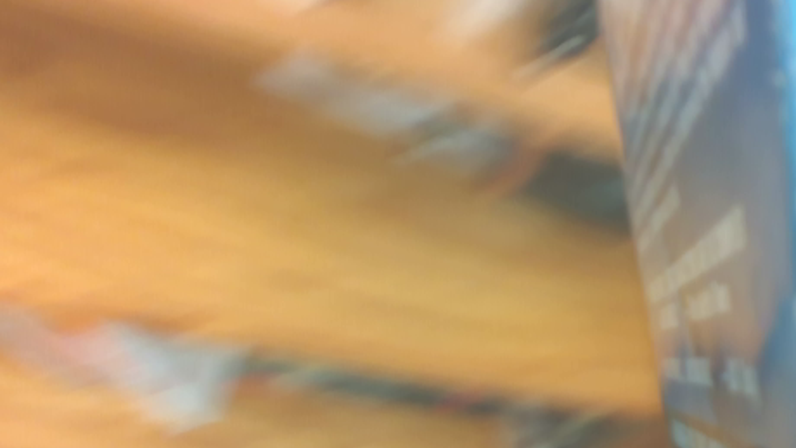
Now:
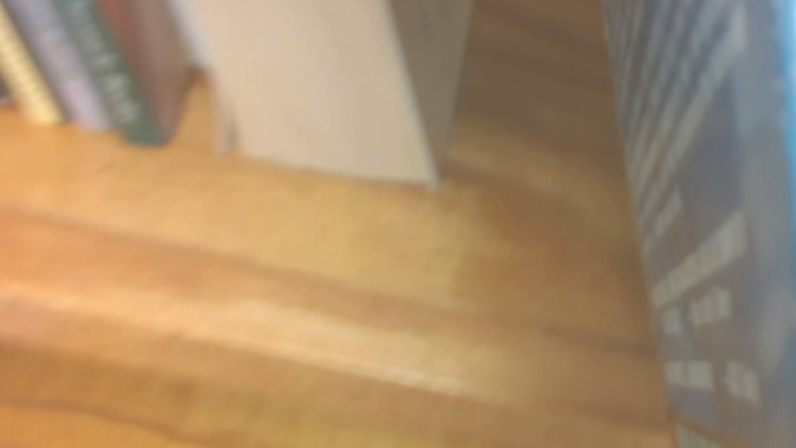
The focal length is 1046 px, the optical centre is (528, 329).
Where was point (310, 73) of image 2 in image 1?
out of view
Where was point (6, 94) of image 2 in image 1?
out of view
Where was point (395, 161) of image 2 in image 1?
out of view
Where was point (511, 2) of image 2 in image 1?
out of view
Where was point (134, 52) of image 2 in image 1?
out of view
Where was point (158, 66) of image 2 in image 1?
out of view
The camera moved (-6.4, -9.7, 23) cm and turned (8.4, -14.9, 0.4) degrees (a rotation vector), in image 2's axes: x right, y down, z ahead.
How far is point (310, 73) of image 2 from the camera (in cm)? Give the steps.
Match in image 1: out of view, so can't triangulate
Estimated depth ≈ 19.6 cm
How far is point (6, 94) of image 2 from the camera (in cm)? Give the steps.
Match in image 1: out of view, so can't triangulate
Estimated depth ≈ 20.5 cm
